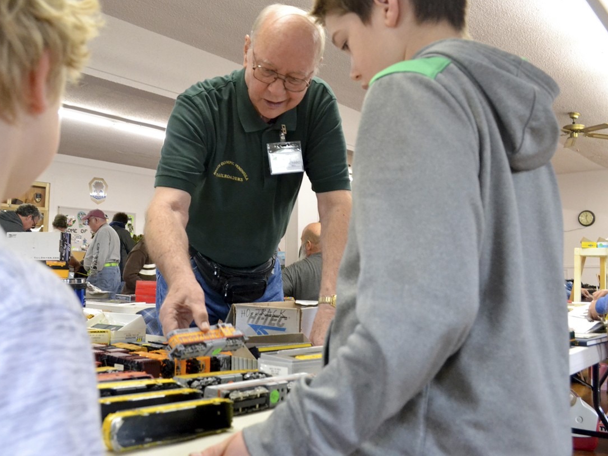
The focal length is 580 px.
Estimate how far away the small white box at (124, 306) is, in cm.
274.6
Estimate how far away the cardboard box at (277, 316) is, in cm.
167.7
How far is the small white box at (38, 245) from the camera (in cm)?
288.5
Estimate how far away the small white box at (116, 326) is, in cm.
166.6
